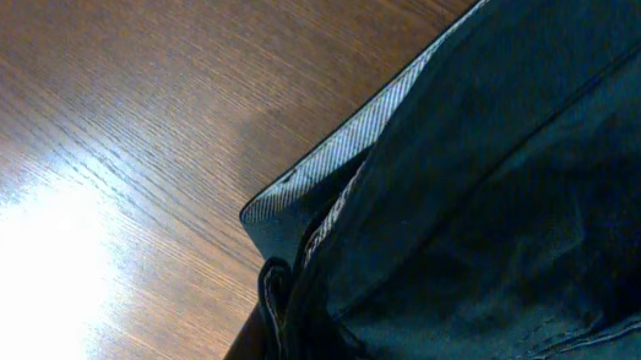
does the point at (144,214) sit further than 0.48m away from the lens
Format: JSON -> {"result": false}
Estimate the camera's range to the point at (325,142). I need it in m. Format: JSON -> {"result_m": 0.204}
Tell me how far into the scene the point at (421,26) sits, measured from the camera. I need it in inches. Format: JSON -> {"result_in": 7.1}
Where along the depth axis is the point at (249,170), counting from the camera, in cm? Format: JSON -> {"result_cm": 21.8}
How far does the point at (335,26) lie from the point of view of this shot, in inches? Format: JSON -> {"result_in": 7.3}
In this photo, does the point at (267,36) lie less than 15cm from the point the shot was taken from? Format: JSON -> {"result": false}
